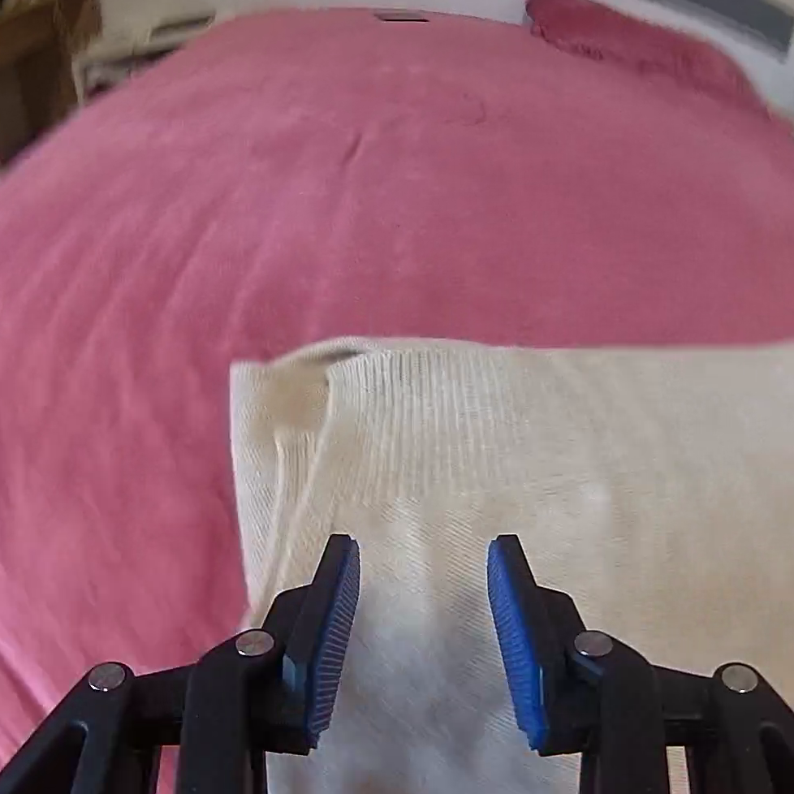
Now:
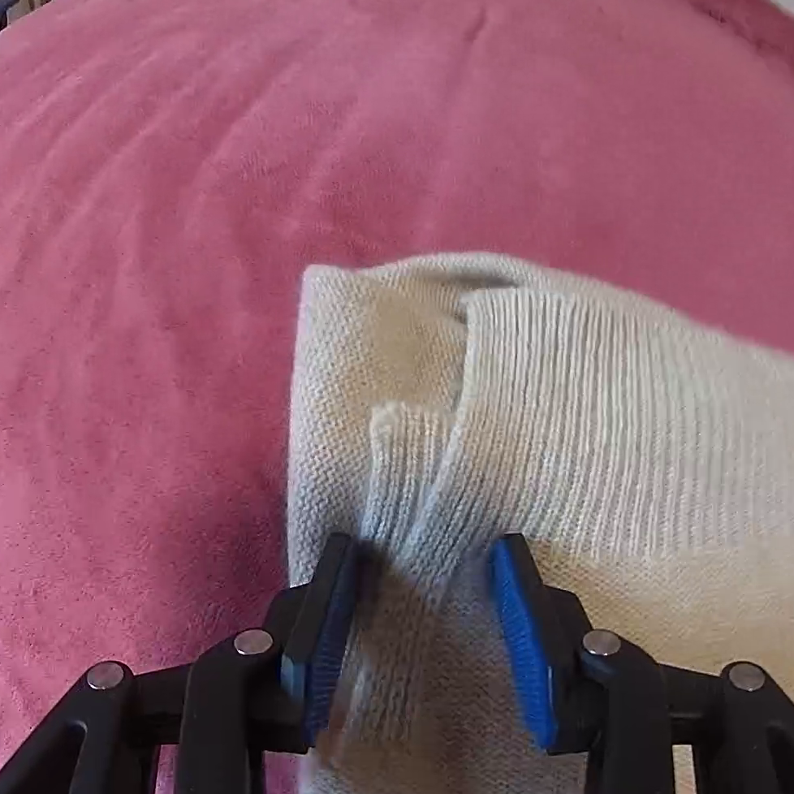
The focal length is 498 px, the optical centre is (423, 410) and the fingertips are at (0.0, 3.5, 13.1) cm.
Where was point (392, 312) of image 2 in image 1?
[284, 387]
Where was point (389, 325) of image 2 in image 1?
[282, 396]
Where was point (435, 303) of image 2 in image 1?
[311, 377]
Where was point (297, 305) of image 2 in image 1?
[229, 392]
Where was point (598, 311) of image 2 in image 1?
[408, 357]
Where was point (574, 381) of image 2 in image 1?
[398, 406]
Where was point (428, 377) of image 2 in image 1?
[307, 418]
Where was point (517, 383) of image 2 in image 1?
[362, 412]
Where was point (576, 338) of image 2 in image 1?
[396, 378]
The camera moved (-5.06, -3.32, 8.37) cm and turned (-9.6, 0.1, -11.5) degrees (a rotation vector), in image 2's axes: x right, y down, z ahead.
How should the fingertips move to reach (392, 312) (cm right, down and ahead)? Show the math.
In image 1: (284, 387)
Lens distortion: small
With the camera's turn undone = (284, 387) rotated by (9.6, -0.1, 11.5) degrees = (295, 274)
Shift in x = 295 - 392 = -97 px
Pixels from centre = 295 - 423 = -128 px
Depth = (focal length * move right - pixels from centre * move ahead) / shift = (498 * (-5.06) - (-128) * 8.37) / (-97) = (-2519.88 - (-1071.36)) / (-97) = -1448.52 / (-97) = 14.9 cm
Right of the camera = (x - centre x) * depth / focal length = (392 - 423) * 14.9 / 498 = -0.9 cm
Down from the camera = (y - centre y) * depth / focal length = (312 - 410) * 14.9 / 498 = -2.9 cm
From the fingertips = (right, down, depth) - fingertips = (-0.9, -2.9, 14.9) - (0.0, 3.5, 13.1) = (-0.9, -6.4, 1.8) cm
Would the fingertips close on that exact spot? no
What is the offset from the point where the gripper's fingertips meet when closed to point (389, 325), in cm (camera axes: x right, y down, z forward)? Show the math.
In image 1: (282, 396)
Lens distortion: small
With the camera's turn undone = (282, 396) rotated by (9.6, -0.1, 11.5) degrees = (292, 283)
Shift in x = 292 - 389 = -97 px
Pixels from centre = 292 - 423 = -131 px
Depth = (focal length * move right - pixels from centre * move ahead) / shift = (498 * (-5.06) - (-131) * 8.37) / (-97) = (-2519.88 - (-1096.47)) / (-97) = -1423.41 / (-97) = 14.7 cm
Right of the camera = (x - centre x) * depth / focal length = (389 - 423) * 14.7 / 498 = -1.0 cm
Down from the camera = (y - centre y) * depth / focal length = (325 - 410) * 14.7 / 498 = -2.5 cm
From the fingertips = (right, down, depth) - fingertips = (-1.0, -2.5, 14.7) - (0.0, 3.5, 13.1) = (-1.0, -6.0, 1.6) cm
Would the fingertips close on that exact spot? no
